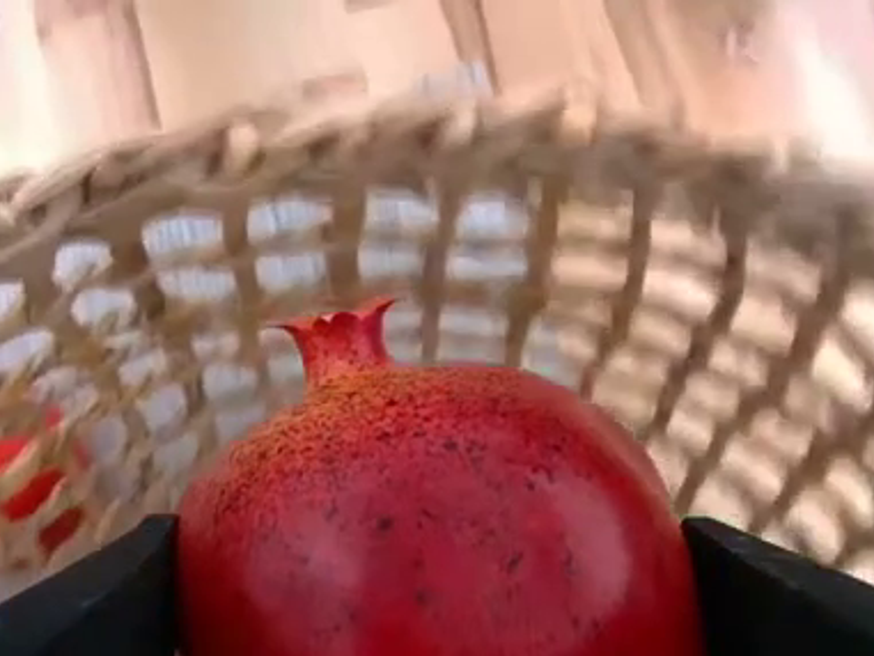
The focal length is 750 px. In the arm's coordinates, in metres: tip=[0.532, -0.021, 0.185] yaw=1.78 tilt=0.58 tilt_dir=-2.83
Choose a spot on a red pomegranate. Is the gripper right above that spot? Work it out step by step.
Red pomegranate: at (432, 572)
Going straight down, the gripper lands at: (443, 543)
Offset right in the image ~ -0.002 m
Offset up in the image ~ -0.005 m
Image right, in the arm's axes = (cos(yaw), sin(yaw)) = (cos(1.78), sin(1.78)) = (-0.208, 0.978)
Image up, in the arm's axes = (-sin(yaw), cos(yaw)) = (-0.978, -0.208)
Move = offset right * image right + offset up * image up = -0.002 * (-0.208, 0.978) + (-0.005) * (-0.978, -0.208) = (0.005, -0.001) m
Target = tip + move = (0.532, -0.021) + (0.005, -0.001) = (0.537, -0.022) m
Length of the move = sqrt(0.005**2 + (-0.001)**2) = 0.005 m
Lined up (within 0.02 m)? 0.005 < 0.02, so yes
